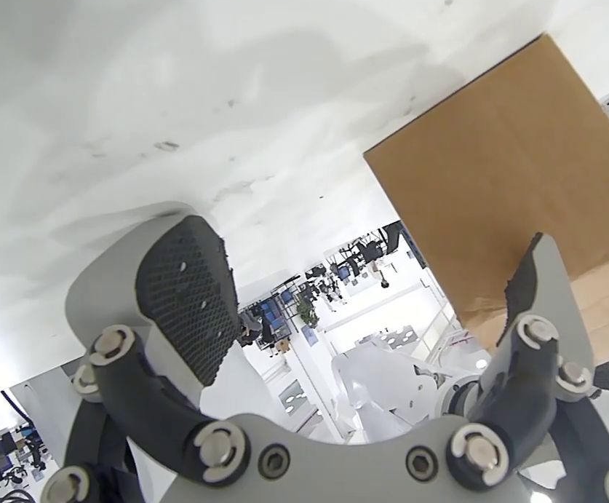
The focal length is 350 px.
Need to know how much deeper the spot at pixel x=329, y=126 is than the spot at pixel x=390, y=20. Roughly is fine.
33 mm.
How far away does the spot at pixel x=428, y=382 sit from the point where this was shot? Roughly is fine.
369 mm.
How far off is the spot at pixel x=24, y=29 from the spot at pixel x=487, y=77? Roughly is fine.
132 mm.
